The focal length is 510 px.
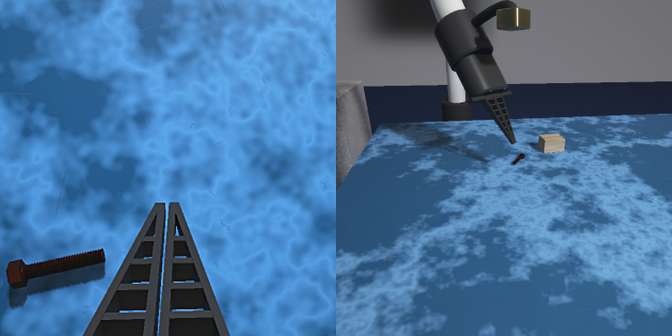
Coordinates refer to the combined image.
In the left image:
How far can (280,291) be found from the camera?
0.667ft

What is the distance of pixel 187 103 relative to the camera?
0.212m

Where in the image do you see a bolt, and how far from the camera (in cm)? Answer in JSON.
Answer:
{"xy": [50, 266], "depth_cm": 19.8}

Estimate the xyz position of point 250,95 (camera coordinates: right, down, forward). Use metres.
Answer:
(0.035, -0.031, 0.213)

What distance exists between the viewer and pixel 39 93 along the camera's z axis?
0.214m

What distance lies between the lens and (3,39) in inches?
8.52

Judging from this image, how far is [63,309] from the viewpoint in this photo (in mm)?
204

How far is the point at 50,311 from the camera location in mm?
204

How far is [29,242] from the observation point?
0.207m

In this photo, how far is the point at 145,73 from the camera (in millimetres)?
214

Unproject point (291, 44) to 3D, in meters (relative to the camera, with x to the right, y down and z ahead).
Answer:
(0.053, -0.053, 0.215)
